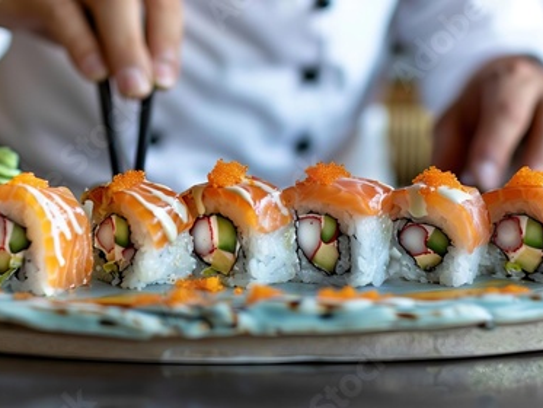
Say the depth of the sushi roll row. -> 58.0 centimetres
The sushi roll near 240,228 less wide than 10 centimetres? -> Yes
